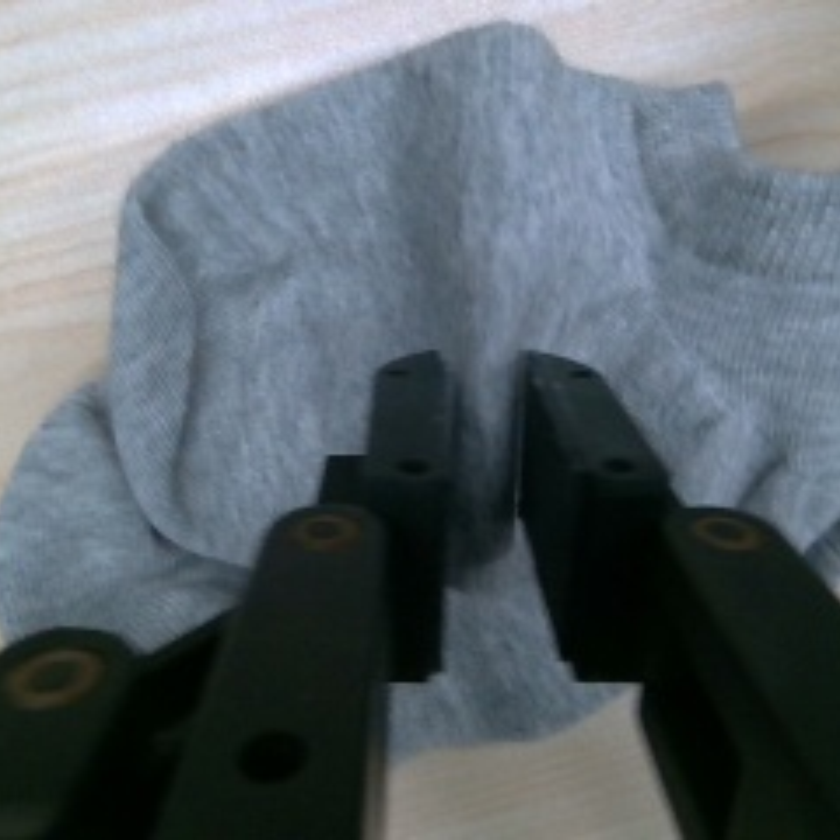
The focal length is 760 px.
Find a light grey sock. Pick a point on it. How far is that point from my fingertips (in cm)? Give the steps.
Where the fingertips would meet: pixel (498, 434), depth: about 11.2 cm
Light grey sock: pixel (484, 204), depth: about 11.1 cm
Forward = object depth - fingertip depth = 11.1 - 11.2 = -0.1 cm
Right of the fingertips: about -0.2 cm
Down from the fingertips: about -3.3 cm
Distance = sqrt(forward^2 + right^2 + down^2) = sqrt((-0.1)^2 + (-0.2)^2 + (-3.3)^2) = 3.3 cm
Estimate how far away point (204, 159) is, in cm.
11.4
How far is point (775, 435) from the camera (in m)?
0.123
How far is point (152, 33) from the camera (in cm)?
12.8
